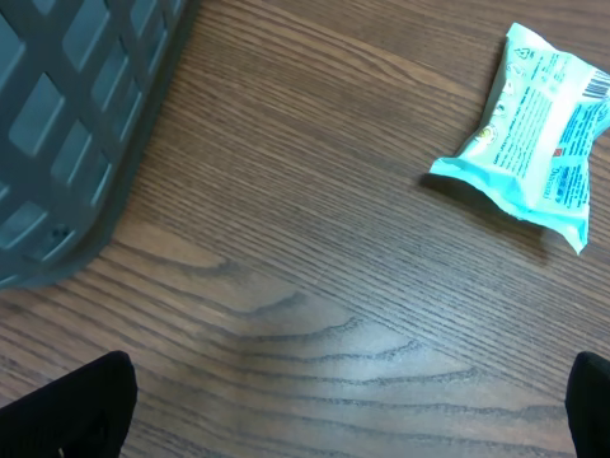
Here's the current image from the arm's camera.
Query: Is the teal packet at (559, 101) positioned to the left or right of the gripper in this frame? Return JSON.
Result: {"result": "right"}
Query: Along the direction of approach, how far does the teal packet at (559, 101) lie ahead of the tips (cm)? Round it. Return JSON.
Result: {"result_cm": 17}
